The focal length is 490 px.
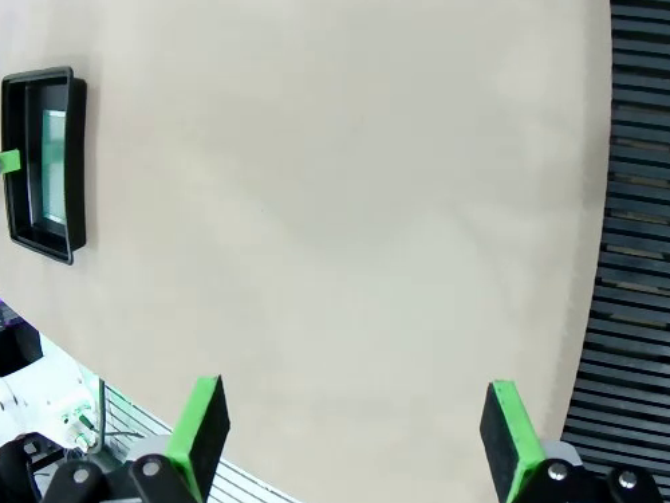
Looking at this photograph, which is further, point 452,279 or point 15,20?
point 15,20

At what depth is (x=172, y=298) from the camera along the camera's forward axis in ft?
1.275

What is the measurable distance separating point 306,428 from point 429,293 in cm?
15.1

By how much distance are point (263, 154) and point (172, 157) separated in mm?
92

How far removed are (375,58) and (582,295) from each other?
0.564 feet

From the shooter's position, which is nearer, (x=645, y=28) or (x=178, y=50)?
(x=645, y=28)

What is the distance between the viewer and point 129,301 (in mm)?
424

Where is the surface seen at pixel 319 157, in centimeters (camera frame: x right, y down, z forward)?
(-0.9, -5.7, 28.7)

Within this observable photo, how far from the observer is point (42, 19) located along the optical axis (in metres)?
0.433

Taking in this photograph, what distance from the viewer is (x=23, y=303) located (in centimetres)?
58.1

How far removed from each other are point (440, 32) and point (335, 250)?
14.3cm

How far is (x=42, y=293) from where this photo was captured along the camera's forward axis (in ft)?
1.752

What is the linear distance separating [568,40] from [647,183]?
0.262 feet

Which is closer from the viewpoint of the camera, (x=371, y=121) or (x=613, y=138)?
(x=613, y=138)

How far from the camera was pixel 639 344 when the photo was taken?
19.7 centimetres

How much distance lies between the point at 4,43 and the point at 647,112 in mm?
704

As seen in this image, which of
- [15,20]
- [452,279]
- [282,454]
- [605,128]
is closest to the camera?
[605,128]

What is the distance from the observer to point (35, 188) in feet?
1.583

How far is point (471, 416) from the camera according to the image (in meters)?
0.272

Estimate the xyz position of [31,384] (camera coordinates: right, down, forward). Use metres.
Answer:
(-0.544, 0.235, 0.715)

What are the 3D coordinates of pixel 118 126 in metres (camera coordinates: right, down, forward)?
(-0.190, -0.109, 0.383)

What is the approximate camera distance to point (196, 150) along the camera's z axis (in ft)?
1.112

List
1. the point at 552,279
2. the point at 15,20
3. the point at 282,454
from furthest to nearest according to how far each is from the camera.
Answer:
the point at 15,20 > the point at 282,454 > the point at 552,279
